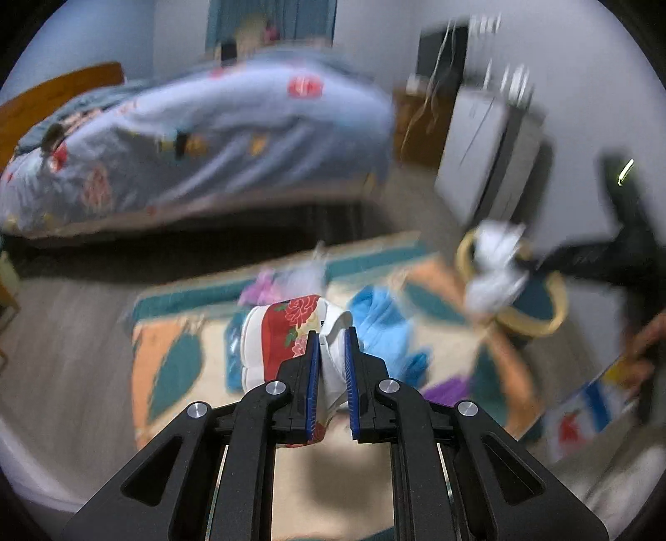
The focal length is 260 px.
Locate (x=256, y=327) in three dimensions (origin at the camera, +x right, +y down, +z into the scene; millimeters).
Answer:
(-51, 35, 163)

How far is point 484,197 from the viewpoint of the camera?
833mm

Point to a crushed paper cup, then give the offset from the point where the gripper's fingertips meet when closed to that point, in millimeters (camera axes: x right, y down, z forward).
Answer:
(287, 333), offset (-28, 1, 22)

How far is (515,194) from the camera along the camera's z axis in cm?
81.3

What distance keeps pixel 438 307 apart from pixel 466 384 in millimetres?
130

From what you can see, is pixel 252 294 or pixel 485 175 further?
pixel 485 175

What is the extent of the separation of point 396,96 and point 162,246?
1590 millimetres

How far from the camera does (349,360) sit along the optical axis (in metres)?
0.10

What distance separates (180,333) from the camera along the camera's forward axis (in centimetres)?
30.3

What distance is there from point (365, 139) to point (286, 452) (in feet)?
1.67

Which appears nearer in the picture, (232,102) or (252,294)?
(252,294)

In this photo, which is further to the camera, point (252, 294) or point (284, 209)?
point (284, 209)

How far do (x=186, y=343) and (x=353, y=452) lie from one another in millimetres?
249

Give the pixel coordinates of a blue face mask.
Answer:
(381, 320)

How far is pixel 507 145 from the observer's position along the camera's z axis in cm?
67.0

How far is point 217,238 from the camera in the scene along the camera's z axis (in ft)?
2.66

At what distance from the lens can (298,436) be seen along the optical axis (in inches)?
2.53

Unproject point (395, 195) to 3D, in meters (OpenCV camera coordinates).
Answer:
(0.292, -0.374, 1.142)

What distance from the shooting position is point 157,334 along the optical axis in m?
0.29
